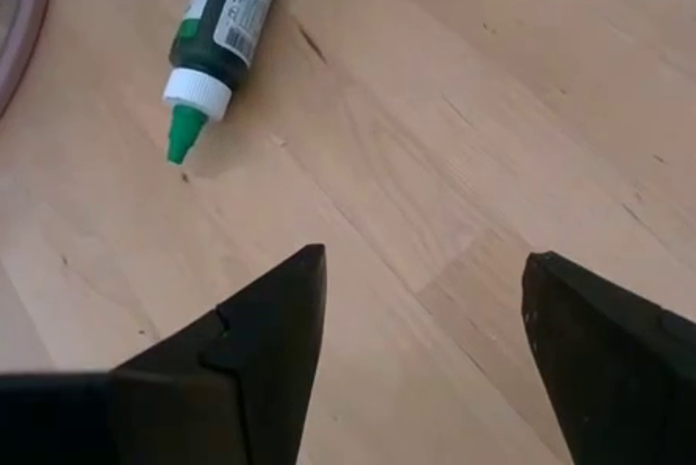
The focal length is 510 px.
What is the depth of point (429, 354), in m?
0.196
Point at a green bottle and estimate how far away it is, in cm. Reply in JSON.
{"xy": [221, 25], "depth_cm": 22.4}
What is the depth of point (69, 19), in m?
0.291
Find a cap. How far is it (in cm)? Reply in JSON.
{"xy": [197, 94], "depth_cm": 21.9}
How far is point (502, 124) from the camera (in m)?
0.217
